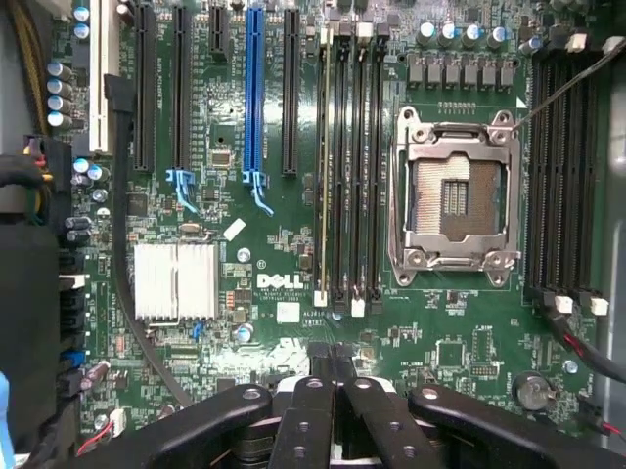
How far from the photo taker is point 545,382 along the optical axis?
8.90 inches

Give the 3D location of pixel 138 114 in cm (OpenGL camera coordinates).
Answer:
(-9.6, 6.9, -21.1)

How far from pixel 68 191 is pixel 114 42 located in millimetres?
87

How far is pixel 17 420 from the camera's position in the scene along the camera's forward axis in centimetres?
16.9

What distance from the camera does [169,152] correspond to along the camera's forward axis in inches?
8.66

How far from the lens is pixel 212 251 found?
0.704ft

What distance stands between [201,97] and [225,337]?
139 millimetres

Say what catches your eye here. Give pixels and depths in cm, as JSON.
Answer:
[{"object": "open processor socket", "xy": [456, 196], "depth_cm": 22.3}, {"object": "small silver heatsink", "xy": [176, 280], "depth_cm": 21.6}, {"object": "motherboard", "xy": [283, 254], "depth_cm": 22.4}, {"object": "blue connector", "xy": [256, 97], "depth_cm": 21.1}]

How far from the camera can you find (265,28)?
0.711ft

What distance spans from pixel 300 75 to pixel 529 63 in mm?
134

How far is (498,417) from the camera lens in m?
0.090

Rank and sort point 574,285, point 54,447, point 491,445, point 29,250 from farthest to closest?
1. point 574,285
2. point 54,447
3. point 29,250
4. point 491,445

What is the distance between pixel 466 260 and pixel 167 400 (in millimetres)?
192

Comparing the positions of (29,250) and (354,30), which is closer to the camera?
(29,250)

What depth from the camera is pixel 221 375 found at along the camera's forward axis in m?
0.225

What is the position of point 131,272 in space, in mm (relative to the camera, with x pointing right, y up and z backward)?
(-104, -19, -221)

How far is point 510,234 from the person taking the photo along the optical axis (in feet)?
0.737

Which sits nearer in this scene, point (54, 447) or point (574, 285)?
point (54, 447)
